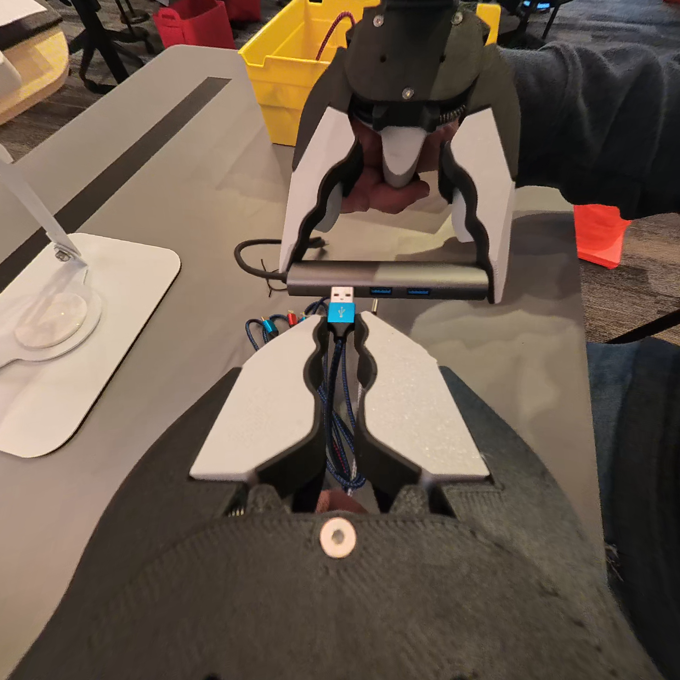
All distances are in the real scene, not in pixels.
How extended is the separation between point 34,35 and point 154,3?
4.170m

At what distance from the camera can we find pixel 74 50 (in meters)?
1.937

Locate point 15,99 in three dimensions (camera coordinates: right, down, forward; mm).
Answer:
(-207, -154, 182)

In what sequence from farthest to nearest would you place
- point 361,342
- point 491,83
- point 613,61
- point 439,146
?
point 613,61 > point 439,146 > point 491,83 > point 361,342

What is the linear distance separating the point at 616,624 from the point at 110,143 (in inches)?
25.44

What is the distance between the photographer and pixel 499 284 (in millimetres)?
160

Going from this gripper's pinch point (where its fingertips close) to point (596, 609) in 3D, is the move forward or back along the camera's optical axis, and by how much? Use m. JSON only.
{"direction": "back", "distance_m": 0.099}

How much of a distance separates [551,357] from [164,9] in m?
2.922

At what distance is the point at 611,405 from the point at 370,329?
296mm

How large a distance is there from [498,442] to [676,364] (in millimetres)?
342

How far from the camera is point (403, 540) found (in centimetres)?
4.9

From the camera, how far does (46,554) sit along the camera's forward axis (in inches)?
7.86

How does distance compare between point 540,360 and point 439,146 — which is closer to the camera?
point 439,146

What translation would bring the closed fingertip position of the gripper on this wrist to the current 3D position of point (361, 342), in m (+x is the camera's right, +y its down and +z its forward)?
(0.008, 0.011, -0.031)

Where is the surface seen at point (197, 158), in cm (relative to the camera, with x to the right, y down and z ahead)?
(-20.5, -26.1, 41.0)

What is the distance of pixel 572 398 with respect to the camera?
0.791 ft

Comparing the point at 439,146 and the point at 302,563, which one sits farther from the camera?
the point at 439,146

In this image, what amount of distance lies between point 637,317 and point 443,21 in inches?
55.78

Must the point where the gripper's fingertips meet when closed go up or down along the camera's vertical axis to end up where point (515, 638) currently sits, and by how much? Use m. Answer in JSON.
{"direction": "down", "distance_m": 0.051}

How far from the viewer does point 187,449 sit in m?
0.068

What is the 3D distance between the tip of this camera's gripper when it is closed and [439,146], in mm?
141

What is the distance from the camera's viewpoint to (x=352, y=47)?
156 mm

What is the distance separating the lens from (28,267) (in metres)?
0.316

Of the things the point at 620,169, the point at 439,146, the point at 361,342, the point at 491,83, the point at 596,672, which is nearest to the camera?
the point at 596,672

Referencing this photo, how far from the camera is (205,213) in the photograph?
35.6 centimetres

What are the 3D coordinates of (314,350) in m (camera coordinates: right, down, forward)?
(-0.009, 0.004, 0.101)

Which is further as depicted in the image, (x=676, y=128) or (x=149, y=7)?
(x=149, y=7)
